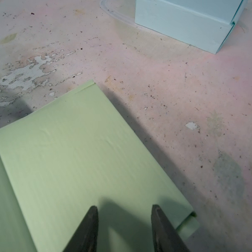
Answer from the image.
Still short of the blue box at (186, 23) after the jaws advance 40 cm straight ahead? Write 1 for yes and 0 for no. 0
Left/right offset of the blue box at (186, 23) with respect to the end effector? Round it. Right by 10 cm.
